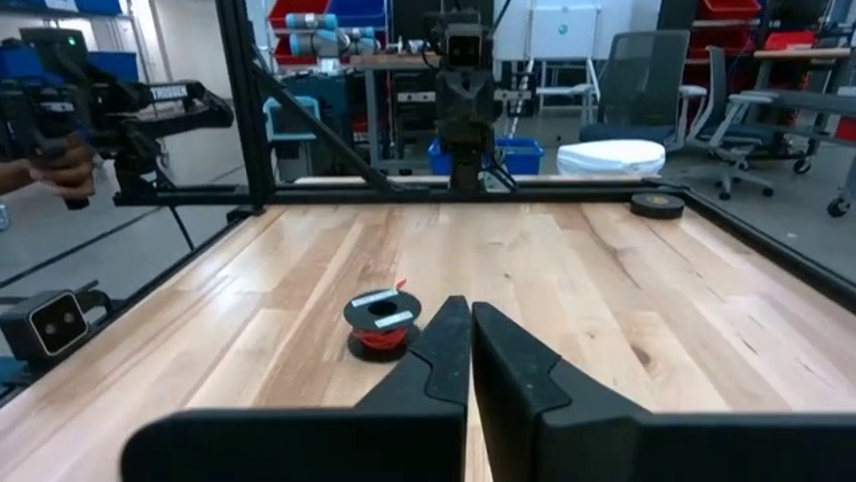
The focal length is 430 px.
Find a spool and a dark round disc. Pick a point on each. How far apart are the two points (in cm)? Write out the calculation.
Spool: at (381, 313), depth ~ 38.6 cm
Dark round disc: at (652, 205), depth ~ 65.6 cm
Difference in the image plane ~ 40.0 cm
Depth difference = 65.6 - 38.6 = 27.0 cm
Distance = sqrt(difference in the image plane**2 + depth difference**2) = sqrt(40.0**2 + 27.0**2) = 48.3 cm
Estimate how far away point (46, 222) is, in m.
2.895
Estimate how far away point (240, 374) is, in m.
0.351
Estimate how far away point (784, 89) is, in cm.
346.1
